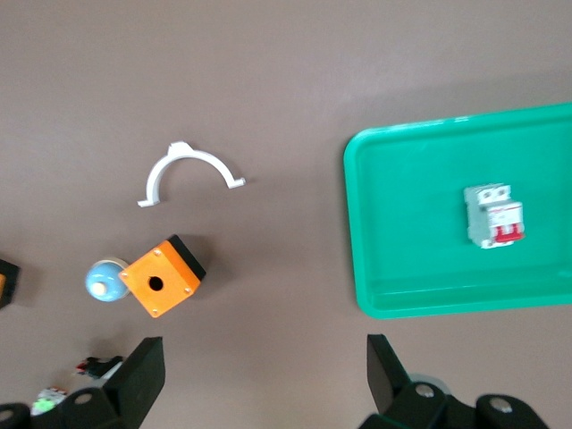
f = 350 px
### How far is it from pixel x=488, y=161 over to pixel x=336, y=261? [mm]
242

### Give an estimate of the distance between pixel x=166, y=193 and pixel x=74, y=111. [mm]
166

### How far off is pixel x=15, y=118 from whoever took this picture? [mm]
478

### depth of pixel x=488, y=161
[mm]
450

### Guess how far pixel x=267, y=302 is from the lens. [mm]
522

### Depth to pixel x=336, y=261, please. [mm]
498

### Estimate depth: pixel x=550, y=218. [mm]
462

